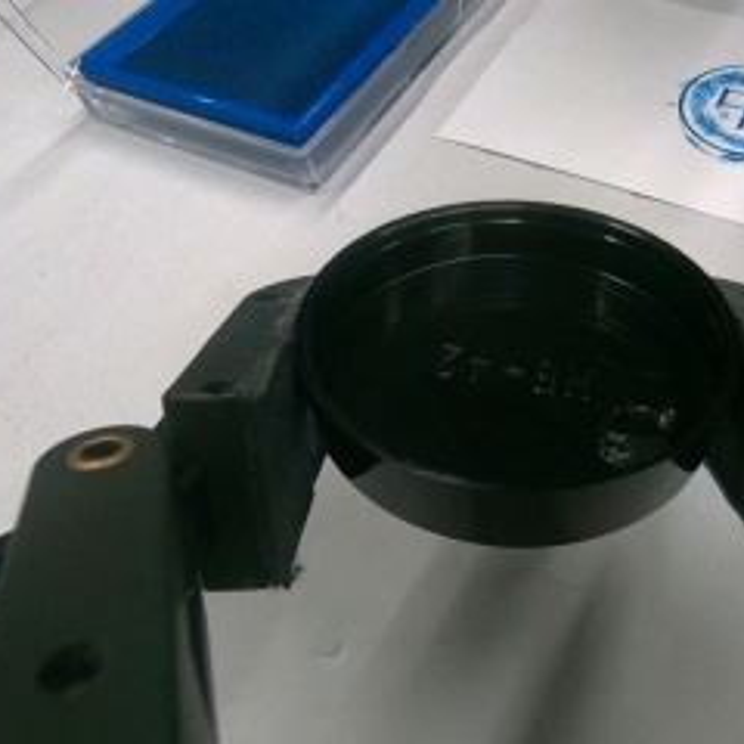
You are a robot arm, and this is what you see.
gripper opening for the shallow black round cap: 5 cm
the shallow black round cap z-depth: 8 cm
